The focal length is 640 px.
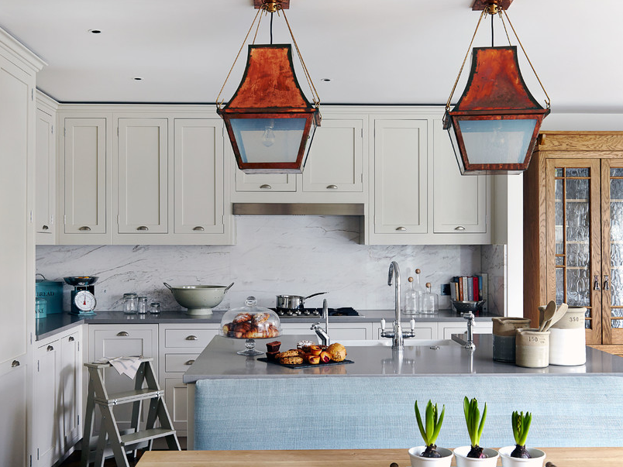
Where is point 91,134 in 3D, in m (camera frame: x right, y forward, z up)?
(-1.62, 4.69, 0.73)

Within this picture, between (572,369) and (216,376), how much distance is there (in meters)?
1.50

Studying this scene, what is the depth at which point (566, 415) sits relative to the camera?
2605 millimetres

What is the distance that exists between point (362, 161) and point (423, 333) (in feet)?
4.40

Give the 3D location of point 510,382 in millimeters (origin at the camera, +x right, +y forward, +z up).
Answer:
(807, 2637, -608)

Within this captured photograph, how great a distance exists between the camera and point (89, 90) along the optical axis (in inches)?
170

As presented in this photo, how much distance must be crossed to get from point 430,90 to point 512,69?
188cm

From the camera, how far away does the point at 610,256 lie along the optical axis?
5115 mm

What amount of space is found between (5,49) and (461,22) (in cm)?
224

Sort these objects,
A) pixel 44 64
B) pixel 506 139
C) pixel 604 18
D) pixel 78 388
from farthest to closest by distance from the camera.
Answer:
1. pixel 78 388
2. pixel 44 64
3. pixel 604 18
4. pixel 506 139

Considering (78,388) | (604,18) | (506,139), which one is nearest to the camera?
(506,139)

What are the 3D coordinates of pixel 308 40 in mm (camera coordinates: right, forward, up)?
(-15, 3321, 990)

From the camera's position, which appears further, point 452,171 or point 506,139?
point 452,171

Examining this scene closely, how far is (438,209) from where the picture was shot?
491 centimetres

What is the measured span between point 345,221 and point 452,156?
983mm

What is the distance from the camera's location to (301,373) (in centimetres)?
265

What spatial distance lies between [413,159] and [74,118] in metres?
2.52

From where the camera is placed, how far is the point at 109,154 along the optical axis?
470 cm

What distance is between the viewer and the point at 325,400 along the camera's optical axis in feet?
8.40

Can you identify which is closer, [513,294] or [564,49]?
[564,49]

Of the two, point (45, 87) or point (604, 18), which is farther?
point (45, 87)

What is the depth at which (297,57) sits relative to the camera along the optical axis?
360 cm

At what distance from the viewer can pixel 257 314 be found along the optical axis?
117 inches
